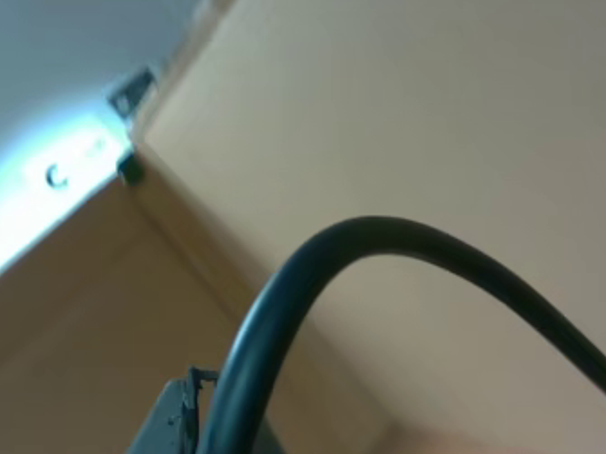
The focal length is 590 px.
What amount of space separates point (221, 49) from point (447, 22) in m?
0.337

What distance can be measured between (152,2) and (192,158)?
1.865 meters

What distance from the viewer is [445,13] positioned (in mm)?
498

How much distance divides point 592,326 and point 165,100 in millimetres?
683

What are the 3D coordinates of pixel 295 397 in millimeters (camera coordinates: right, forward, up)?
(-18, 1170, -329)

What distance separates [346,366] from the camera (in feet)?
4.015

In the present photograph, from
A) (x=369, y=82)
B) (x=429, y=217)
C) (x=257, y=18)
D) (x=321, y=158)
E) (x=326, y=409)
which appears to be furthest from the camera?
(x=326, y=409)

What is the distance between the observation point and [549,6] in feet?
1.449

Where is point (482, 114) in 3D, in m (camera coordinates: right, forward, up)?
(0.157, 0.549, 0.101)

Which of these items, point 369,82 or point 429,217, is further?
point 429,217

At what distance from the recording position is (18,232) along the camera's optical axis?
222.8cm

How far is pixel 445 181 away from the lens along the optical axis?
64.4 centimetres

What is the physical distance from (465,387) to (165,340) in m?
0.524

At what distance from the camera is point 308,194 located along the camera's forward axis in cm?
85.5

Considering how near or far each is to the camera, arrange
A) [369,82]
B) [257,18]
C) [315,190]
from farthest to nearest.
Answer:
1. [315,190]
2. [257,18]
3. [369,82]

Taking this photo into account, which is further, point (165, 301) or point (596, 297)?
point (165, 301)

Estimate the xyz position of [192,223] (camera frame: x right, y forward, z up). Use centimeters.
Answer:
(-22.3, 116.5, 0.8)

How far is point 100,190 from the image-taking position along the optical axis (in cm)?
108.6

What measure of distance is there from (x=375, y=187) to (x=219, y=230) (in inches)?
20.31

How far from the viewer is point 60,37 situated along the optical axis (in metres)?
2.394

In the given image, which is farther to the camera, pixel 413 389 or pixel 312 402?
pixel 312 402

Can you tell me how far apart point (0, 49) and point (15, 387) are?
1.839 meters

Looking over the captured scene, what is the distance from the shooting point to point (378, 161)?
0.696 meters
